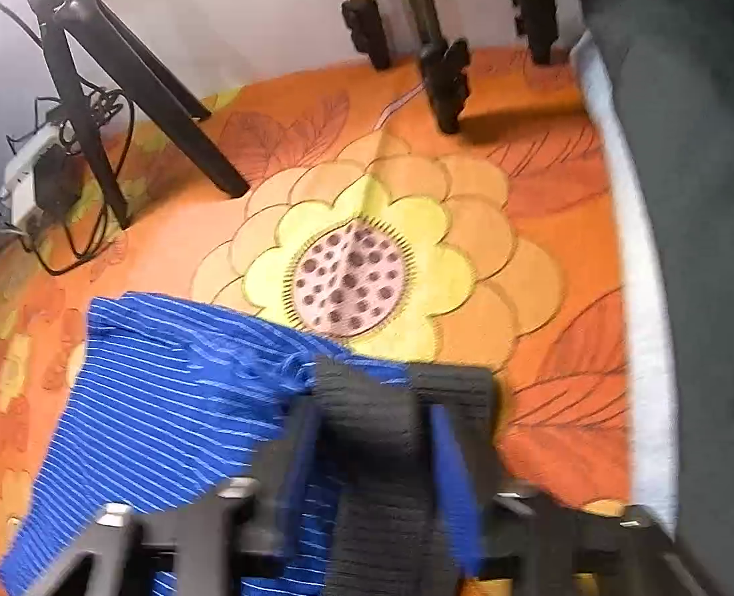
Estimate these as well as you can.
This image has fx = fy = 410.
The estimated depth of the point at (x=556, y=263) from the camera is 14.6 cm.
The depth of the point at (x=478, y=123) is 19.4 cm.
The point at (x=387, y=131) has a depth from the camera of 20.9 cm.
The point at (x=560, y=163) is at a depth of 16.7 cm.
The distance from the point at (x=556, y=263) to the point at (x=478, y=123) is 9.2 cm.
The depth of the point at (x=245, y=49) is 26.3 cm.
